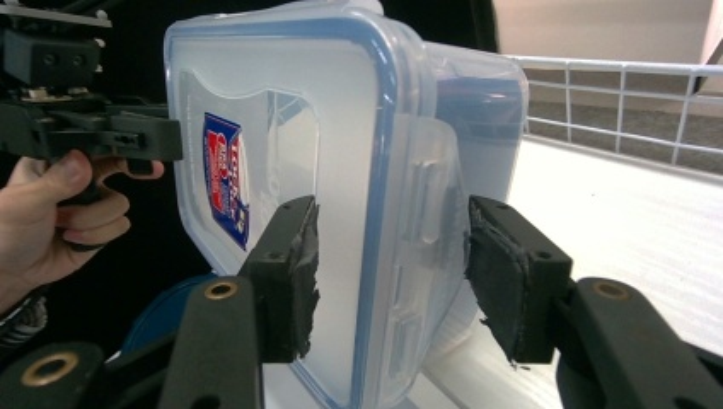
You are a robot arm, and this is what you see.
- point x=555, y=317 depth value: 71 millimeters
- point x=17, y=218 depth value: 226 millimeters
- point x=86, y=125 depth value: 207 millimeters
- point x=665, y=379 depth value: 47 millimeters
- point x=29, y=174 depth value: 234 millimeters
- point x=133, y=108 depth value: 250 millimeters
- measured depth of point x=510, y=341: 78 millimeters
